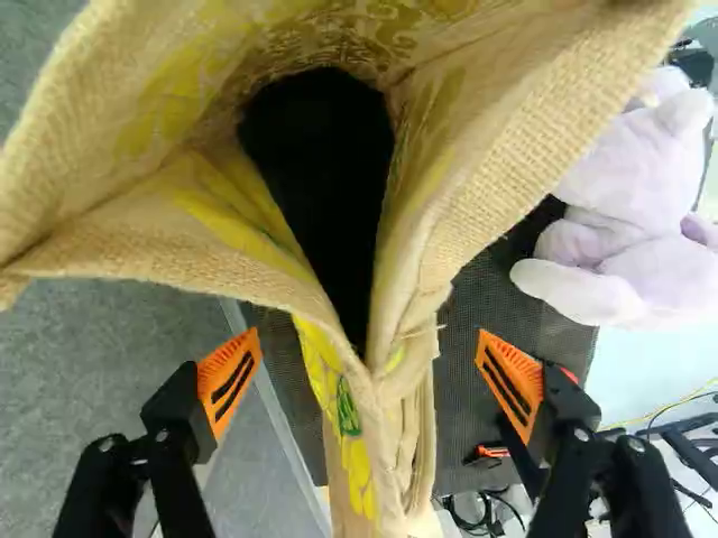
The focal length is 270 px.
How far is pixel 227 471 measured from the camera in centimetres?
36.3

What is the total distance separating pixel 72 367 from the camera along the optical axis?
0.202m

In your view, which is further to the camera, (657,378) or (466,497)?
(657,378)

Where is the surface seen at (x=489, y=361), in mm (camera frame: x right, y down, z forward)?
(73, 50, 163)

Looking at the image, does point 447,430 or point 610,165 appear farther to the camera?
point 447,430

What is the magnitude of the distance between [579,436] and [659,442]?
104.14 inches

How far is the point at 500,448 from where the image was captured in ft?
1.992

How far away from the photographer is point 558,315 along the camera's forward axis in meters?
0.481

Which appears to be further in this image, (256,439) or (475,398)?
(475,398)

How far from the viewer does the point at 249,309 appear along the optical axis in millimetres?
447

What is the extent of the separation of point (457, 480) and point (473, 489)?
6.9 centimetres

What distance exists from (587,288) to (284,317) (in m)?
0.426

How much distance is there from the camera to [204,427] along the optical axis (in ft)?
0.382

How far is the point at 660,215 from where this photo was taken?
26.7cm

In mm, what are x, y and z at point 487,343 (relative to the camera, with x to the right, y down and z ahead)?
(73, 40, 166)

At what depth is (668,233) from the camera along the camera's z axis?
0.273 meters

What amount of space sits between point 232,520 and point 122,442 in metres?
0.375

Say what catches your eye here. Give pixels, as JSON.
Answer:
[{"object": "bag", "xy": [376, 420]}]
